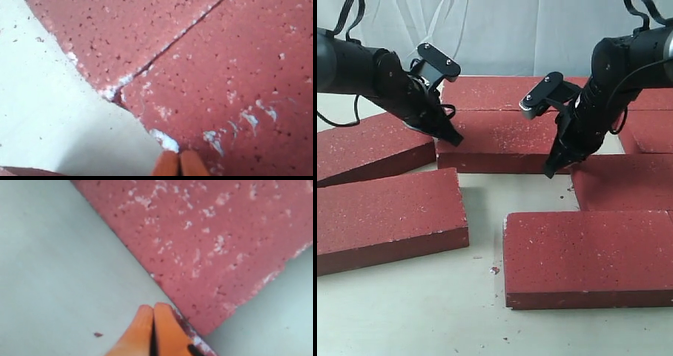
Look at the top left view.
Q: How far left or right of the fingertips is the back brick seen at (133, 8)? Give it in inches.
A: 0.9in to the left
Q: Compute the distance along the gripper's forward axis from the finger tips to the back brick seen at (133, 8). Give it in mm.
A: 52mm
